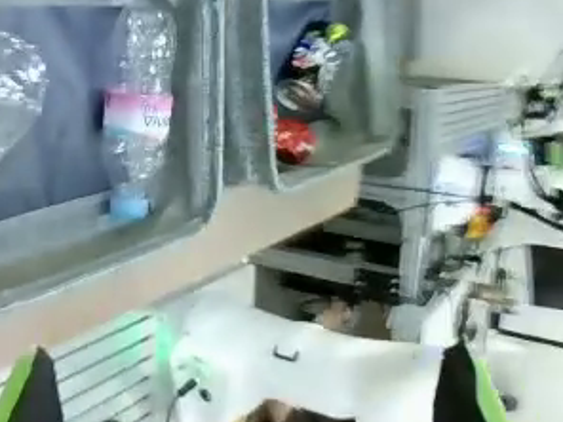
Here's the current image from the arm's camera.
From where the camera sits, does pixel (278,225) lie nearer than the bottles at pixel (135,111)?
No.

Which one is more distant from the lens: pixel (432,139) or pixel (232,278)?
pixel (432,139)

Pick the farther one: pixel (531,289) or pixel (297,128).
pixel (531,289)

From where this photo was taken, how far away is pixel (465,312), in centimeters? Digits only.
227.2

